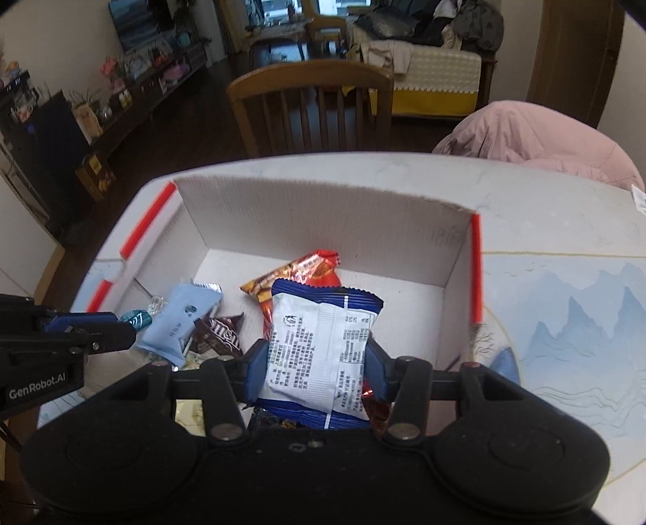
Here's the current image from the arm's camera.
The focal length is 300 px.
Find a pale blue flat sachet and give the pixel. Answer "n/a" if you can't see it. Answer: (178,323)
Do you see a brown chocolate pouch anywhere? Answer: yes
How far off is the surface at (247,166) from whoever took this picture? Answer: The surface at (247,166) appears at a camera distance of 17.3 inches.
